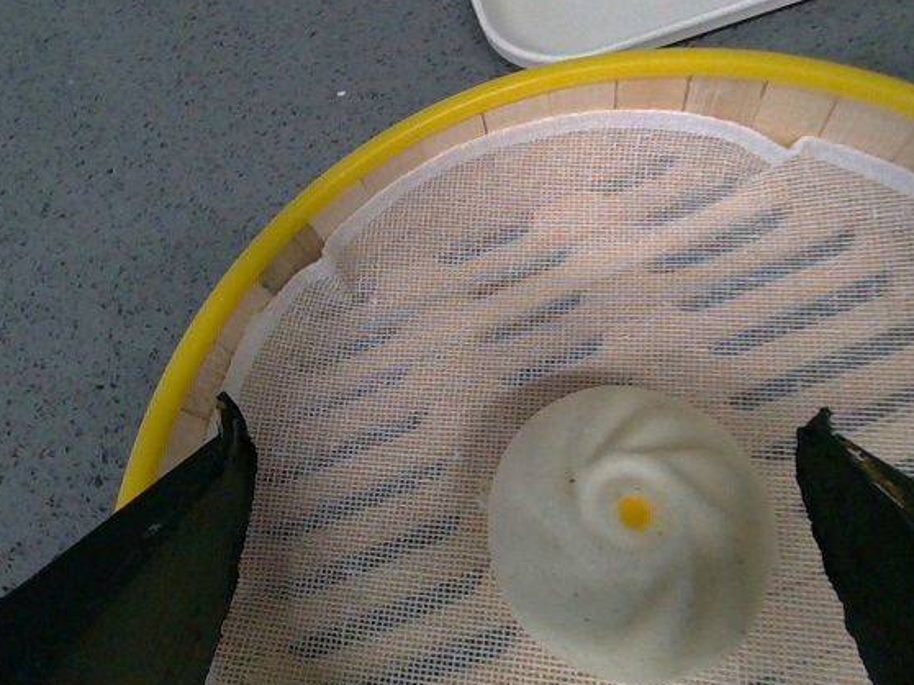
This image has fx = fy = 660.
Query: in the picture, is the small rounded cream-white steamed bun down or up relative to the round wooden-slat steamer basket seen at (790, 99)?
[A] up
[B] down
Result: [B]
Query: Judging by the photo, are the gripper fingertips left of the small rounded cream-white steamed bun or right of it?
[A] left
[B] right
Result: [A]
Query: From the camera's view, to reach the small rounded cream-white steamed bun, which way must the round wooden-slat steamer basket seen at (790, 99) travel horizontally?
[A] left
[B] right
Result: [A]
